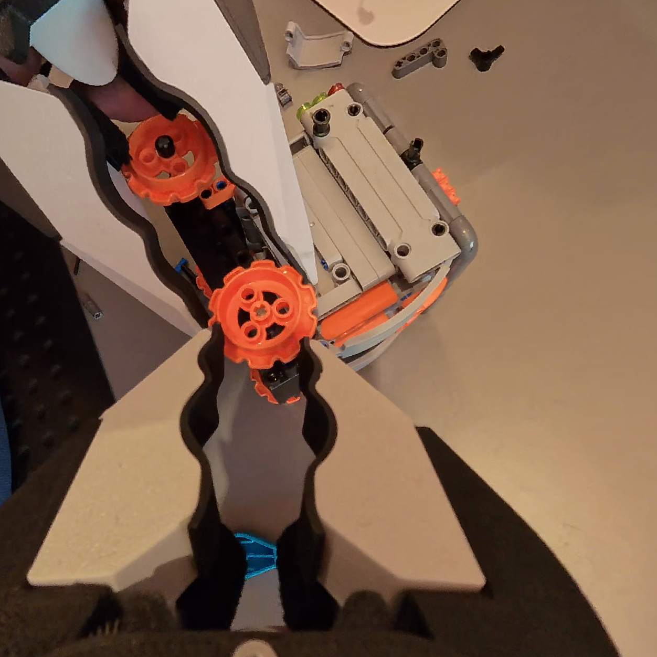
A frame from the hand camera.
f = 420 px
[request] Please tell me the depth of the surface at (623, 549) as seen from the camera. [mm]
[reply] around 224 mm
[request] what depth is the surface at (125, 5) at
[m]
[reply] around 0.123 m
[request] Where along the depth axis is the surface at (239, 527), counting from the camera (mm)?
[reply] around 252 mm
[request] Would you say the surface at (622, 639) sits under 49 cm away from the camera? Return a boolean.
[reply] true
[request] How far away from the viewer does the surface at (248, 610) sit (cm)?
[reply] around 23.7 cm
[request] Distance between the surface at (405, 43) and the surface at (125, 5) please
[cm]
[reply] around 24.6 cm
